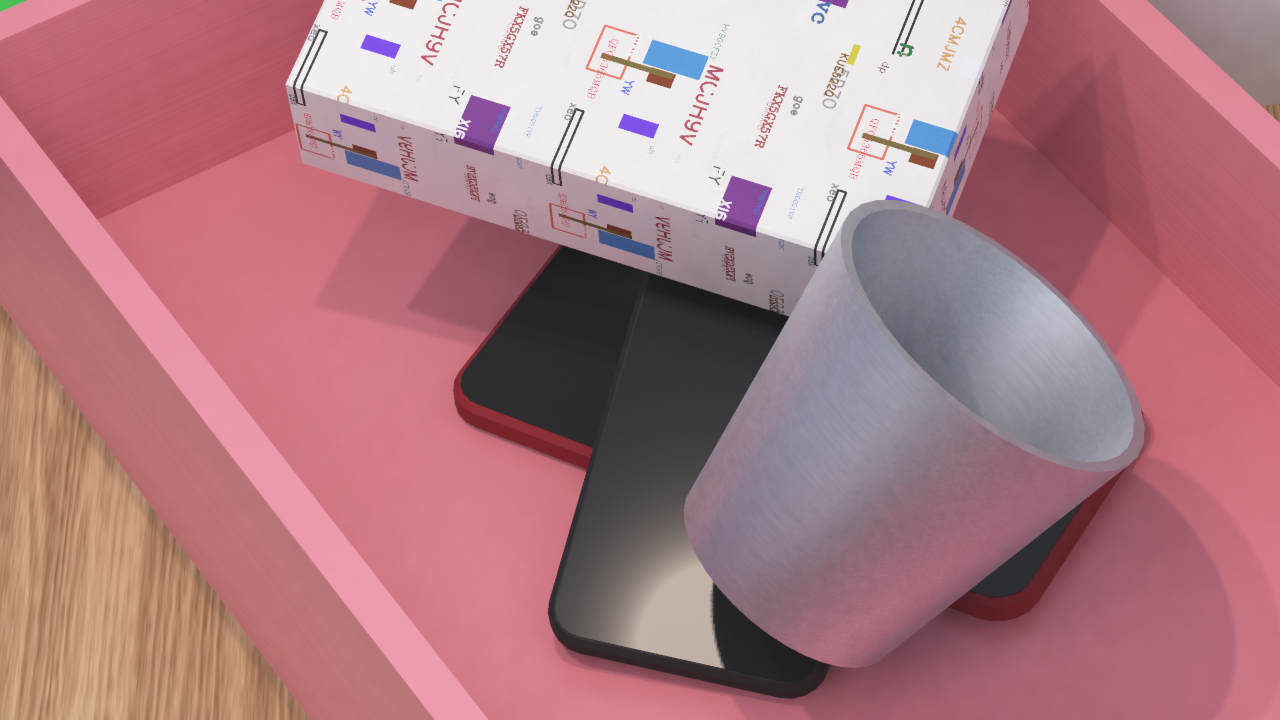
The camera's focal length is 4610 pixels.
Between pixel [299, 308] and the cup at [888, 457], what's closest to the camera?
The cup at [888, 457] is closer.
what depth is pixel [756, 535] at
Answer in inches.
About 40.6 inches from the camera.
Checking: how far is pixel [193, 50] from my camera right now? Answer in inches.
Its depth is about 47.0 inches.
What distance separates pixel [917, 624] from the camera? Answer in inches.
41.1 inches or so.
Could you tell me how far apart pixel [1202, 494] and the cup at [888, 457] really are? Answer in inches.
roughly 5.7 inches
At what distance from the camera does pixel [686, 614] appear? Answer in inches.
Its depth is about 42.8 inches.
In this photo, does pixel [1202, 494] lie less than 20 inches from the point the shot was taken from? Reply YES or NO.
NO.
